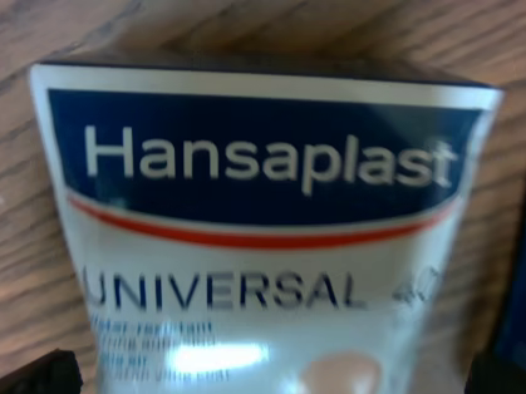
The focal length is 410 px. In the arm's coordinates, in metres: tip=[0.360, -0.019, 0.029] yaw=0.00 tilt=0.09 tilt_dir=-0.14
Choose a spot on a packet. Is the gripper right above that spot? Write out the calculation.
Packet: at (261, 186)
Where the gripper would land: (266, 373)
Offset right in the picture ≈ -0.001 m
Offset up in the picture ≈ 0.048 m
Picture right, in the arm's axes = (cos(yaw), sin(yaw)) = (cos(0.00), sin(0.00)) = (1.000, 0.000)
Picture up, in the arm's axes = (-sin(yaw), cos(yaw)) = (0.000, 1.000)
Move = offset right × picture right + offset up × picture up = -0.001 × (1.000, 0.000) + 0.048 × (0.000, 1.000) = (-0.001, 0.048) m
Goal = tip + move = (0.360, -0.019) + (-0.001, 0.048) = (0.359, 0.029) m
Length of the move = √((-0.001)² + 0.048²) = 0.048 m
Lined up (within 0.02 m)? 0.048 ≥ 0.02, so no
